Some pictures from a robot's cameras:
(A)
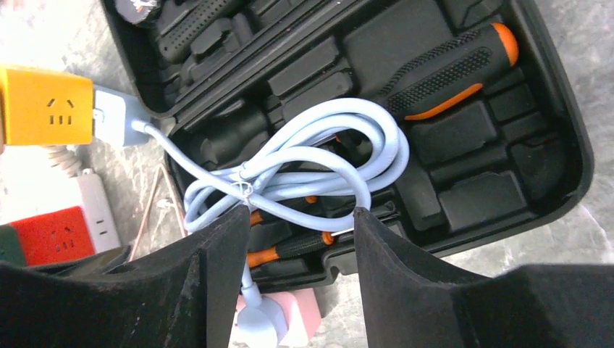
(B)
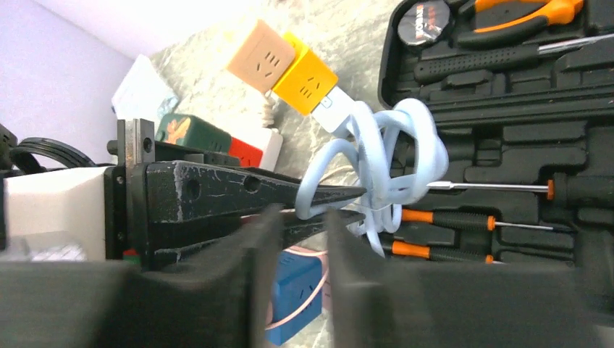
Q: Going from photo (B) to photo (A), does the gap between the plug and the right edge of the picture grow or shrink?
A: grow
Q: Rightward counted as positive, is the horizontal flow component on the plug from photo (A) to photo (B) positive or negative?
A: positive
